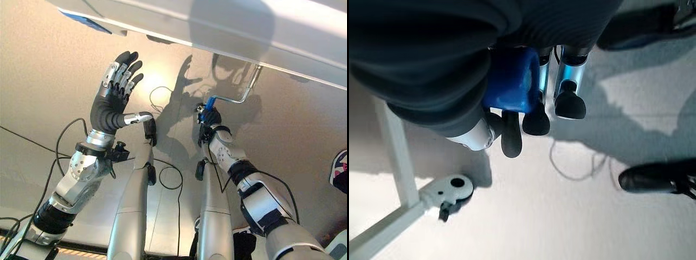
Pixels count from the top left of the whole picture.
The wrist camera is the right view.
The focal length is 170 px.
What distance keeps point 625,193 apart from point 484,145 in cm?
47.2

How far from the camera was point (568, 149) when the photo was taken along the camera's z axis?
17.83 inches

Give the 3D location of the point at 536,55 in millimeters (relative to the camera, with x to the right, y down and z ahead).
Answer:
(13, -47, 99)

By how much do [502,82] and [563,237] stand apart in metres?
0.55

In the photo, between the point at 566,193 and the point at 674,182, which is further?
the point at 566,193

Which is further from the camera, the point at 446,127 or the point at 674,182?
the point at 674,182

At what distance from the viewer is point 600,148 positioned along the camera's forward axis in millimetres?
434

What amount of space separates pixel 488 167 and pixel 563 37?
470 mm

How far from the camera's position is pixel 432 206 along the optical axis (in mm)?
450

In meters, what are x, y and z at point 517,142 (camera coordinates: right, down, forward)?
(0.003, 0.003, 0.133)

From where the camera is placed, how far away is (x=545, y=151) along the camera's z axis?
18.44 inches

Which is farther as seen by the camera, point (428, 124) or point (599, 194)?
point (599, 194)

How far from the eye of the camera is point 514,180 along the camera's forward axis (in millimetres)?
513

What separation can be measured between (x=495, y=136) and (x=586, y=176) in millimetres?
407

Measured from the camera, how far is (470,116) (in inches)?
3.08

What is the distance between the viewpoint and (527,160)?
0.49 m

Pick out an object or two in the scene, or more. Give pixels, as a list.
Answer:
- dark shoe (652, 178)
- blue handle (512, 82)
- white caster bracket (452, 189)

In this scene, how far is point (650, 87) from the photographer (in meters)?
0.38
